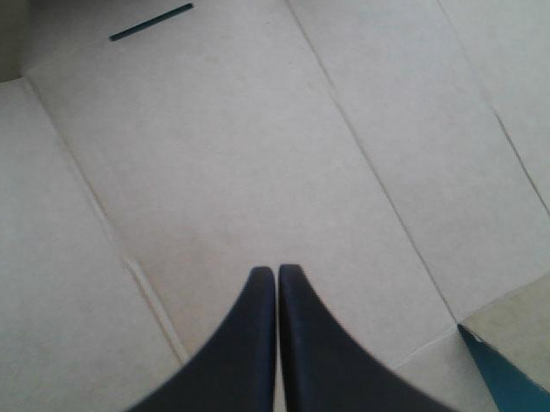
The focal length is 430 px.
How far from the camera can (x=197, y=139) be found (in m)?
0.287

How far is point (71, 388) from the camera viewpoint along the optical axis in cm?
27.4

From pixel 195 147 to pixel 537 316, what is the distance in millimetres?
267

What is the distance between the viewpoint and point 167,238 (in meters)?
0.284

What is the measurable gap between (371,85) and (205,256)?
167 mm

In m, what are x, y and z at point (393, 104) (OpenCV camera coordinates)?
(0.085, -0.073, 0.307)

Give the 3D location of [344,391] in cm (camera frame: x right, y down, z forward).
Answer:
(1.0, 2.7, 6.4)

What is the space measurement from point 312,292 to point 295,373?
0.030 meters

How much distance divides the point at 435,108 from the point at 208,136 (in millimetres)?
164

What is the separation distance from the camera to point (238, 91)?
0.957 ft

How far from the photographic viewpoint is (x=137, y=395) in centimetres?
28.0

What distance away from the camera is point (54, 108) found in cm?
27.5

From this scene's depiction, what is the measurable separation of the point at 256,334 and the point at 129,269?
217mm

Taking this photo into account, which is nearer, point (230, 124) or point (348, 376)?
point (348, 376)

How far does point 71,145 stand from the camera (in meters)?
0.276

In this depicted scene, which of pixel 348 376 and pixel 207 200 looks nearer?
pixel 348 376

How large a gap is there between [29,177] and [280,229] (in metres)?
0.163

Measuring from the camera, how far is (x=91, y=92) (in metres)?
0.278

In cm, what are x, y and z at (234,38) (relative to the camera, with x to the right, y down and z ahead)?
(-2.8, -11.5, 29.2)

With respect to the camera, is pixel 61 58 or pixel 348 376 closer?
pixel 348 376

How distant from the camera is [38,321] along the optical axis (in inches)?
10.71
